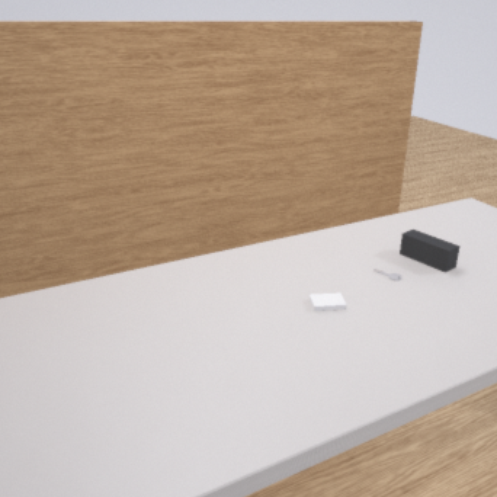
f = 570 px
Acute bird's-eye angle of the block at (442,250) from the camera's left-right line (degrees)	50
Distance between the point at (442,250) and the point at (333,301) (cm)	24.5
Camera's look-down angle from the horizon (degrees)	25
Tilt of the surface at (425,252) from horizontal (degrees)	89
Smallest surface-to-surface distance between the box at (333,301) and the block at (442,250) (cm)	21.1
